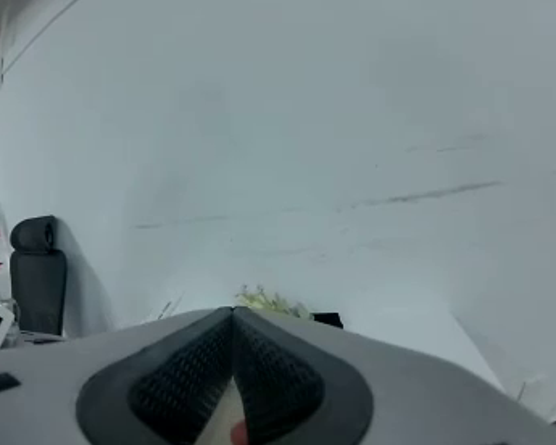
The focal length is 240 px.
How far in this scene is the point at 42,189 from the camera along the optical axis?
81.4 cm

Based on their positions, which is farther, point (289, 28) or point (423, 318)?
point (423, 318)

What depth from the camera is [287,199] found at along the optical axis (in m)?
0.608

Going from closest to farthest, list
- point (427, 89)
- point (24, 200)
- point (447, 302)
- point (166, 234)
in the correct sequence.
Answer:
point (427, 89) < point (447, 302) < point (166, 234) < point (24, 200)

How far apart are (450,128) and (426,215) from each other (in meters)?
0.210

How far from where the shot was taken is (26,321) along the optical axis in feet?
2.406

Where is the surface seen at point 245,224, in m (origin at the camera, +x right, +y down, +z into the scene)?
(-0.084, 0.007, 0.642)

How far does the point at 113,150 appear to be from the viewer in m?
0.690

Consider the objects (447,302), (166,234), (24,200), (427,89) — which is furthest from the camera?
(24,200)

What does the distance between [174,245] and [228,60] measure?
566 mm

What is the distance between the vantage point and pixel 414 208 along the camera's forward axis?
0.555 m

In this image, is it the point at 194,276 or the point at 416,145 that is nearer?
the point at 416,145

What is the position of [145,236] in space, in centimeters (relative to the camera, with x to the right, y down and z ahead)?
(-42.5, 5.3, 71.9)

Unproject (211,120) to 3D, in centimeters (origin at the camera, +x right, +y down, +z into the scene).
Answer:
(-17.5, -27.8, 60.4)

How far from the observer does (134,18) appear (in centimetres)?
58.2

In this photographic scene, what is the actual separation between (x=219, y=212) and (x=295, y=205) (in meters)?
0.207

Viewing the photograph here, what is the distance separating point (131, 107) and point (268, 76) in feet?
1.533

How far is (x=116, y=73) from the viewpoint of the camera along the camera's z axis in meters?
0.634

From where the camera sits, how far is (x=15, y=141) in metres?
0.826

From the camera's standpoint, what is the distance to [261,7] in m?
0.515

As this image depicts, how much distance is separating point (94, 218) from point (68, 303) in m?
0.542

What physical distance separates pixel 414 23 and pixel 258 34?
0.404 m

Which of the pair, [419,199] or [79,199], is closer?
[419,199]
